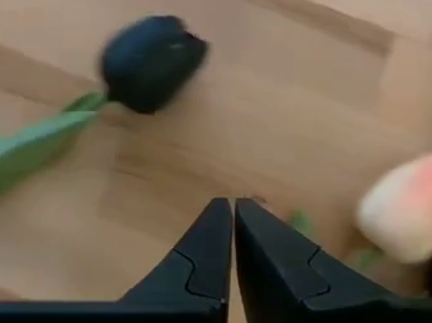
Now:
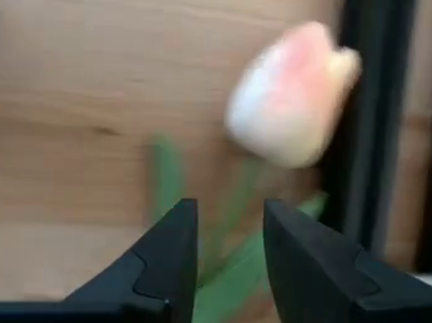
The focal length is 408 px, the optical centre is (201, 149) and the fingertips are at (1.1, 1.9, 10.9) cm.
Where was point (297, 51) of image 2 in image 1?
[423, 173]
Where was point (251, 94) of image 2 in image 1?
[379, 197]
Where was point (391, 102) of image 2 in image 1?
out of view
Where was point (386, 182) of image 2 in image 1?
out of view
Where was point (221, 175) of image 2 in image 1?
[345, 254]
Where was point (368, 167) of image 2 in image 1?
out of view
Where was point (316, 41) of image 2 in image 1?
out of view
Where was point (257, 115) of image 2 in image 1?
[381, 215]
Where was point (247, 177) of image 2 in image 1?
[365, 261]
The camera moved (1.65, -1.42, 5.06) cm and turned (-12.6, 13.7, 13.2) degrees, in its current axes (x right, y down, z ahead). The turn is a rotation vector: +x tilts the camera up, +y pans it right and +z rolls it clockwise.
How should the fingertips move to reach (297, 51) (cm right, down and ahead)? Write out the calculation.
Same point in image 1: (423, 173)
Lens distortion: small
Corrected for the turn = (423, 173) rotated by (12.6, -13.7, -13.2) degrees = (303, 48)
Shift in x = 303 - 297 = 6 px, too small to triangulate
Estimated depth ≈ 12.6 cm
Right of the camera = (x - centre x) × depth / focal length = (297 - 201) × 12.6 / 408 = 3.0 cm
Down from the camera = (y - centre y) × depth / focal length = (51 - 149) × 12.6 / 408 = -3.0 cm
From the fingertips = (right, down, depth) - fingertips = (3.0, -3.0, 12.6) - (1.1, 1.9, 10.9) = (1.9, -4.9, 1.7) cm
Would the fingertips close on that exact spot? no
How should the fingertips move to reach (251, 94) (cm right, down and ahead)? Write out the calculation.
Same point in image 1: (379, 197)
Lens distortion: small, but the point shifts too little to triangulate reliably
Estimated depth ≈ 12.6 cm
Right of the camera = (x - centre x) × depth / focal length = (251 - 201) × 12.6 / 408 = 1.5 cm
Down from the camera = (y - centre y) × depth / focal length = (94 - 149) × 12.6 / 408 = -1.7 cm
From the fingertips = (right, down, depth) - fingertips = (1.5, -1.7, 12.6) - (1.1, 1.9, 10.9) = (0.4, -3.6, 1.7) cm
Would the fingertips close on that exact spot? no
